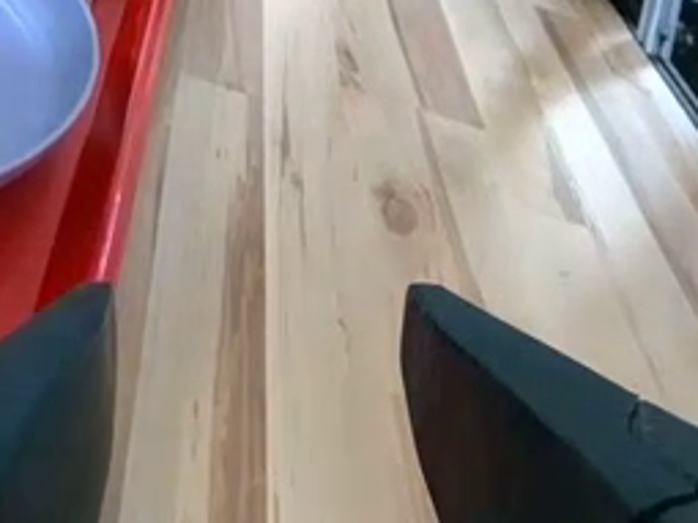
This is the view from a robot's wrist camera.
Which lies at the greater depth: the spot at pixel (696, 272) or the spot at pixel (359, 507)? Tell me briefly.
the spot at pixel (696, 272)
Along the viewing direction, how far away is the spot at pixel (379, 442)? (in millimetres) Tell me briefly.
Around 309mm.
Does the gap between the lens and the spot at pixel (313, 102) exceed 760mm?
no
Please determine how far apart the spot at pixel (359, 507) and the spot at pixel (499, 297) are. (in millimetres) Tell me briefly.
~144mm
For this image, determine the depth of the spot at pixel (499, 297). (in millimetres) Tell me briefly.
Approximately 401mm.
